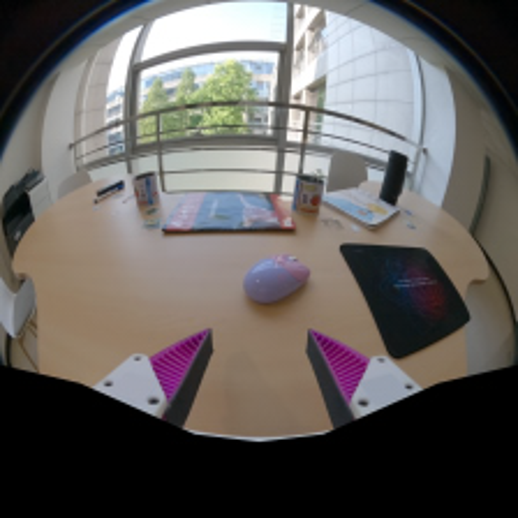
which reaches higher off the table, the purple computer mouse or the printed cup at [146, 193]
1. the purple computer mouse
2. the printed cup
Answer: 2
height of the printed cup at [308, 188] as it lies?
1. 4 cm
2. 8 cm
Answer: 2
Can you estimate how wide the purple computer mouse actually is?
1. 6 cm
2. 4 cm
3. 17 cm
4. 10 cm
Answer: 1
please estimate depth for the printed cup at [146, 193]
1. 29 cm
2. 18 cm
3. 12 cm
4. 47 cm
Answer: 4
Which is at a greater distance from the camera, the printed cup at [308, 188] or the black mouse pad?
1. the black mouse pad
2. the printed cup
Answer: 2
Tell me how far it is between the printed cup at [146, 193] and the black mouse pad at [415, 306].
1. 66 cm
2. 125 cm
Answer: 1
